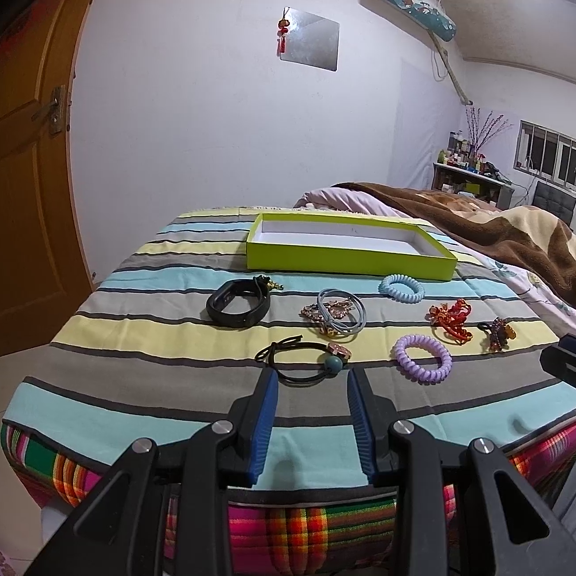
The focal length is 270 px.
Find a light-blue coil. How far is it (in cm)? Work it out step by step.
Pixel: (401, 288)
Opposite edges: (380, 282), (425, 296)
Size in the image = sqrt((425 - 380)^2 + (296 - 282)^2) = 47 px
True size: about 5.5 cm
Distance from the camera = focal length * true size / size in the image = 270 * 5.5 / 47 = 31.6 cm
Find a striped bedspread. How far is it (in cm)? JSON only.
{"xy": [146, 319], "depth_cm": 22.6}
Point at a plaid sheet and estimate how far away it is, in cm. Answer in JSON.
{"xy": [315, 527], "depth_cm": 10.3}
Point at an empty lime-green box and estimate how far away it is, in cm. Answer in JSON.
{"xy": [351, 259], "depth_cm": 32.2}
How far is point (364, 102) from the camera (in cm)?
143.1
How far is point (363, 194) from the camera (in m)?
0.798
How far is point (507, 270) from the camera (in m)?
0.523
